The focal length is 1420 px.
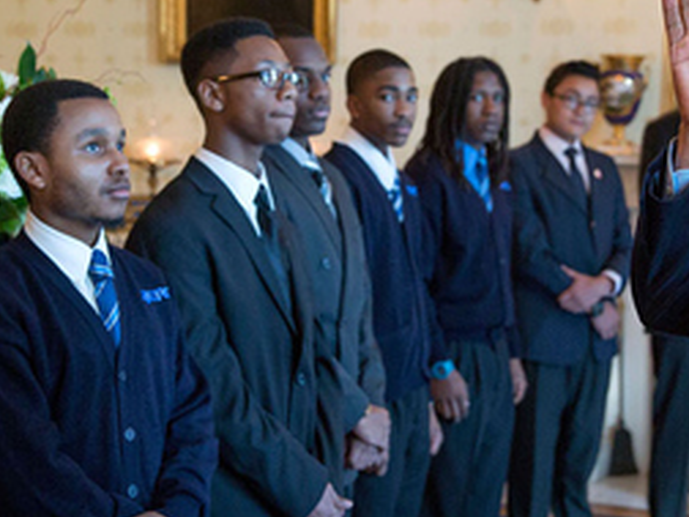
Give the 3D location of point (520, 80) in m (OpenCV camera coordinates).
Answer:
(0.83, -0.83, 6.70)

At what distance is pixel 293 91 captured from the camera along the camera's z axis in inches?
122

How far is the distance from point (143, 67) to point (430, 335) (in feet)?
10.7

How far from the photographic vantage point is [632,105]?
6434 millimetres

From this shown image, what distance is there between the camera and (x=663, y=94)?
651 cm

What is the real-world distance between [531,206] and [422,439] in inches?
53.3

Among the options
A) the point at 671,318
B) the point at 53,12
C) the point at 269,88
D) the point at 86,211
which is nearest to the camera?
the point at 671,318

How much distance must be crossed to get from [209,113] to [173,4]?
399cm

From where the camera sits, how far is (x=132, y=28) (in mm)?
7101

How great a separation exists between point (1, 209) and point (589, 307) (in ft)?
8.19

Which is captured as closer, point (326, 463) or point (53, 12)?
point (326, 463)

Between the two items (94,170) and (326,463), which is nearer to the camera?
(94,170)

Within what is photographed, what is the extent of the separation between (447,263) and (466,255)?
0.07m

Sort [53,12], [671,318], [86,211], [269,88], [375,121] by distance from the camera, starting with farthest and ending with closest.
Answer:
[53,12], [375,121], [269,88], [86,211], [671,318]

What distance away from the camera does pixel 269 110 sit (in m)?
3.05

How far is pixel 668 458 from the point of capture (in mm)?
5362

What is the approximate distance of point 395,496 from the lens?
384 centimetres

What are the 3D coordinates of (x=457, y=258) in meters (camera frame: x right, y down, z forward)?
(0.36, 0.00, 4.51)

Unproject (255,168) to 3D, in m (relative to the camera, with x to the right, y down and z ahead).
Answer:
(-0.19, -0.20, 3.10)

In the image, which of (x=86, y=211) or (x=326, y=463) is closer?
(x=86, y=211)

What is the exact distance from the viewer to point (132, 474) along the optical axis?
2484mm

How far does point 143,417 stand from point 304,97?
134cm

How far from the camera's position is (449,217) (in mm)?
4504
